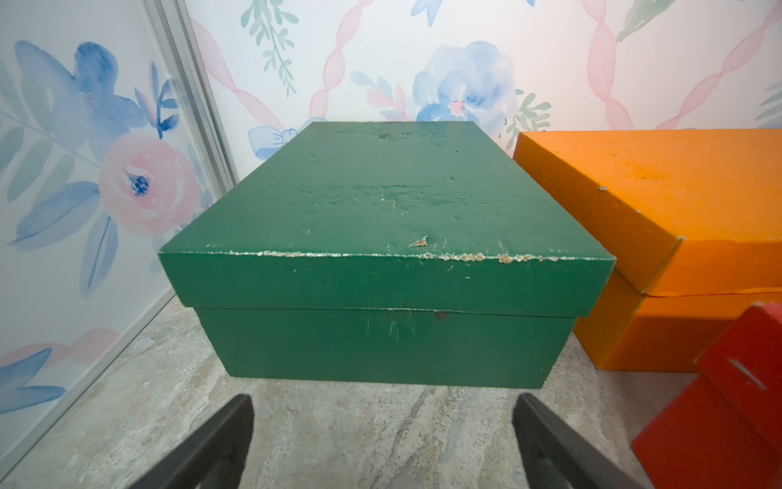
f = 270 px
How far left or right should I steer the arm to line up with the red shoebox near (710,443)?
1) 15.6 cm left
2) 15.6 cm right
2
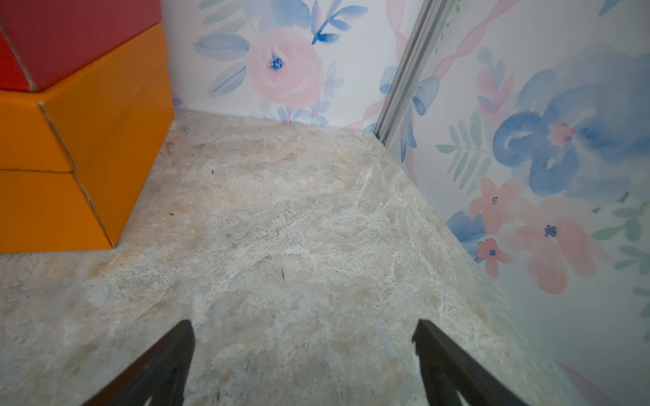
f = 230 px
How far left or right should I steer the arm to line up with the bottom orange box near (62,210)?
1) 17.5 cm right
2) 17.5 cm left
2
